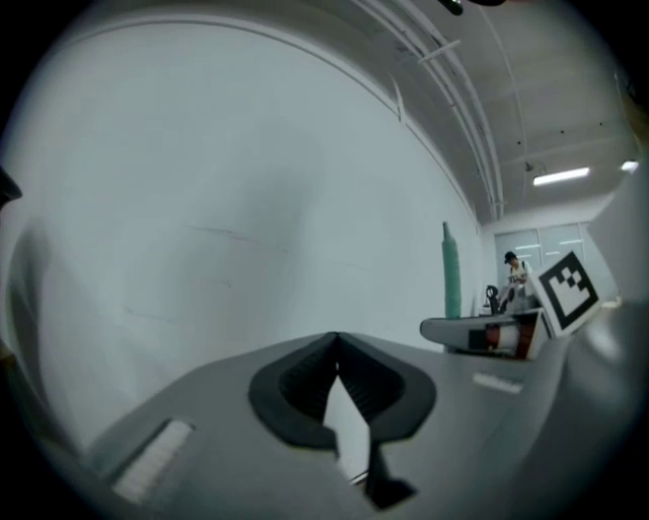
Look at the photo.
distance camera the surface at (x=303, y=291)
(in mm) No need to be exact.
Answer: 348 mm
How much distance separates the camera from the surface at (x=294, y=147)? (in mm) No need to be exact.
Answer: 361 mm
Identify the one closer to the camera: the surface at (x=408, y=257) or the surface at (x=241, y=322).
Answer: the surface at (x=241, y=322)
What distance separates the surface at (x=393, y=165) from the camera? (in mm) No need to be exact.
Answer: 623 mm
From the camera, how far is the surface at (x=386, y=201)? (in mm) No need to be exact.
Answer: 554 mm
